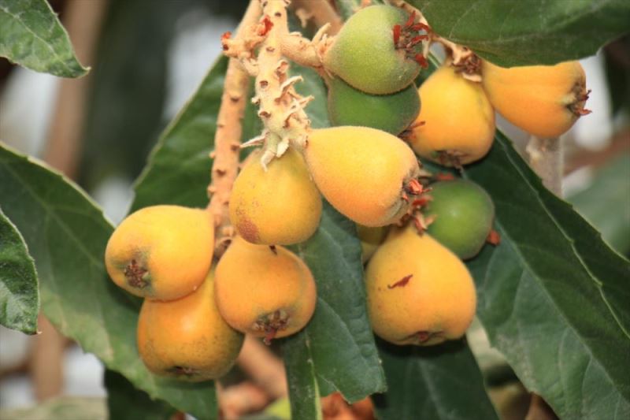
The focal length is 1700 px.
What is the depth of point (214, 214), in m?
0.576
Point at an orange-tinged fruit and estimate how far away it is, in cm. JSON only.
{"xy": [417, 290], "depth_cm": 57.0}
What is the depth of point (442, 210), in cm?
59.7
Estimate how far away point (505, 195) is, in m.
0.617
